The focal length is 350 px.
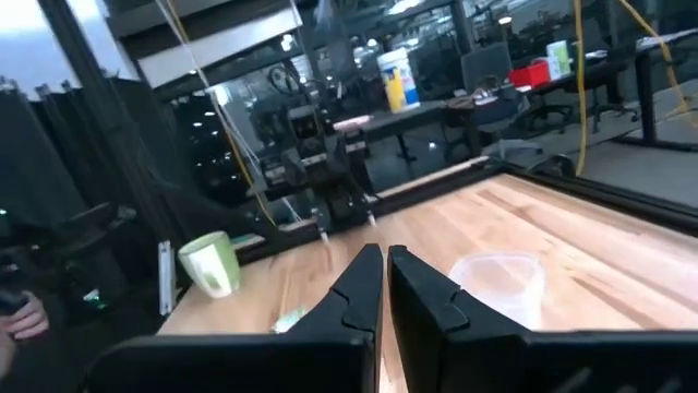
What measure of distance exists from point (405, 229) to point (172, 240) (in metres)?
0.506

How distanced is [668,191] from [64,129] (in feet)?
9.029

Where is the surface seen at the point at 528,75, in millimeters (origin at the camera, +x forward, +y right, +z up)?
(2391, 1185, 829)

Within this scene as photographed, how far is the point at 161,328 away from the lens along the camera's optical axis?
617mm

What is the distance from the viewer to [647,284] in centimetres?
34.1

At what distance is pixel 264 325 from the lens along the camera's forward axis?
0.508 metres

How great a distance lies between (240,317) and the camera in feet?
1.826

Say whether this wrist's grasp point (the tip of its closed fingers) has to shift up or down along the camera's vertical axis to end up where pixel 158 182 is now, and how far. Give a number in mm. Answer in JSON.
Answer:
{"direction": "up", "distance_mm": 50}

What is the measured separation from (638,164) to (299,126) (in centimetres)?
265.8

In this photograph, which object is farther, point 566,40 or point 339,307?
point 566,40

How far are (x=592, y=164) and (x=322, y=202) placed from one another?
2.619m

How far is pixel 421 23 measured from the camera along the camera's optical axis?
3.157 meters

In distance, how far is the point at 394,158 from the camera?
3.304 m

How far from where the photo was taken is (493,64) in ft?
8.752

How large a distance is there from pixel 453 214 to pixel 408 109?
0.860 m

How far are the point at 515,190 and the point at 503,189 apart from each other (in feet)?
0.097

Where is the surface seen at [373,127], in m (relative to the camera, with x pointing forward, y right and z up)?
(1.345, 0.073, 0.268)

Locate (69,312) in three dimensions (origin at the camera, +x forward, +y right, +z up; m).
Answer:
(0.738, -0.602, -0.243)

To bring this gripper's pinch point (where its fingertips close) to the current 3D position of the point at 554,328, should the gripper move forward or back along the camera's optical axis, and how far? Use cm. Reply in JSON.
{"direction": "forward", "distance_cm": 22.0}

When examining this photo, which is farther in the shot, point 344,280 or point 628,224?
point 628,224

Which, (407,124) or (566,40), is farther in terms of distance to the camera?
(566,40)

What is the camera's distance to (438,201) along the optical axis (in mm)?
754

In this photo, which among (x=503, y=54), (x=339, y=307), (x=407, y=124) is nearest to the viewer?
(x=339, y=307)

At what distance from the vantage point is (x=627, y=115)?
3104 mm

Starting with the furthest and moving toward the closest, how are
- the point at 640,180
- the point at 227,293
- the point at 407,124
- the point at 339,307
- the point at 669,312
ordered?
the point at 640,180, the point at 407,124, the point at 227,293, the point at 669,312, the point at 339,307

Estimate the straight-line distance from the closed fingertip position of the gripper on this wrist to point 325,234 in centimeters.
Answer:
67.1

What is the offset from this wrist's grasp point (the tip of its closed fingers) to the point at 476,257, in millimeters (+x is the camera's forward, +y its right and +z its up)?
(383, 159, -64)
